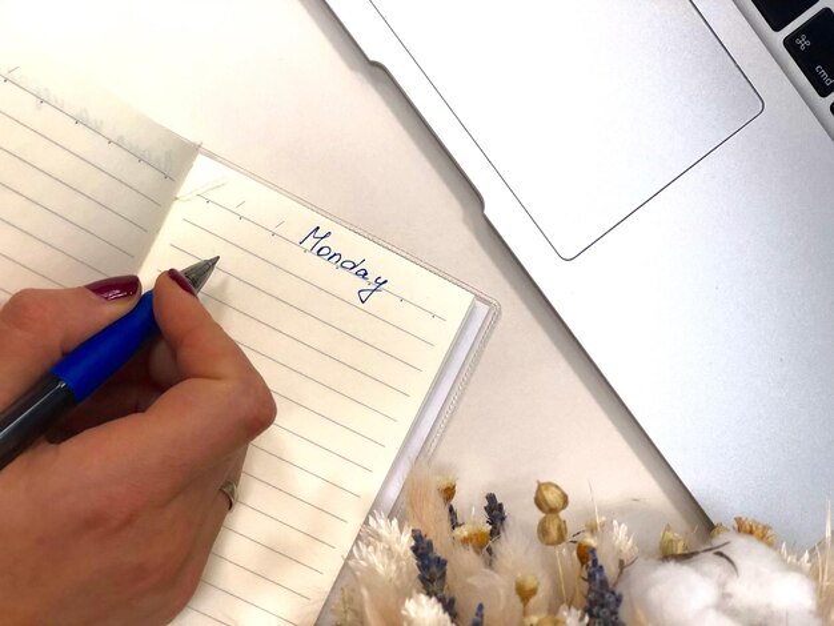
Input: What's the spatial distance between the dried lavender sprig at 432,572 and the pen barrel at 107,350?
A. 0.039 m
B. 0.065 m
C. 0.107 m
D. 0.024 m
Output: C
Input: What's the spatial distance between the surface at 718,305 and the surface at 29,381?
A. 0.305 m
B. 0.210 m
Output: B
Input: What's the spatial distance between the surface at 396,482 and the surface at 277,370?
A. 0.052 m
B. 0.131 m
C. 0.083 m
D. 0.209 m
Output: A
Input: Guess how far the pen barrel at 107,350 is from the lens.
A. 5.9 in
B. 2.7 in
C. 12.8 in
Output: C
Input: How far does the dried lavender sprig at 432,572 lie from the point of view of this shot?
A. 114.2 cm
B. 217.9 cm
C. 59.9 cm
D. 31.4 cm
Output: D
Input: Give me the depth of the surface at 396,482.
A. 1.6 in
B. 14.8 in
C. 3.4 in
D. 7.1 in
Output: B
